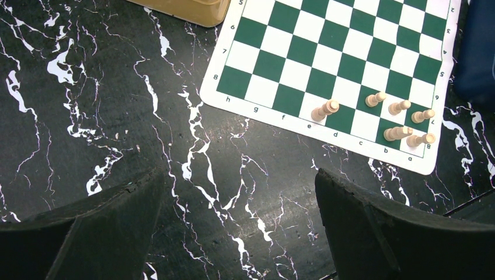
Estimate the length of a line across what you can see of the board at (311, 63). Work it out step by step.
Actual size: about 33.7 cm
Opposite edges: (215, 46), (446, 88)
Size in the image = sqrt((446 - 215)^2 + (88 - 46)^2) = 235 px
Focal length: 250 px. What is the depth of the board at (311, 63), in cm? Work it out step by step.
Distance from the camera = focal length * actual size / size in the image = 250 * 33.7 / 235 = 35.9 cm
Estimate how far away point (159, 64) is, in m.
0.315
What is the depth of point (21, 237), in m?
0.054
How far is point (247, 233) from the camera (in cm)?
30.2
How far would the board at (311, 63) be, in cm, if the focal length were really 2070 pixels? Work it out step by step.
Distance from the camera = focal length * actual size / size in the image = 2070 * 33.7 / 235 = 296.8 cm
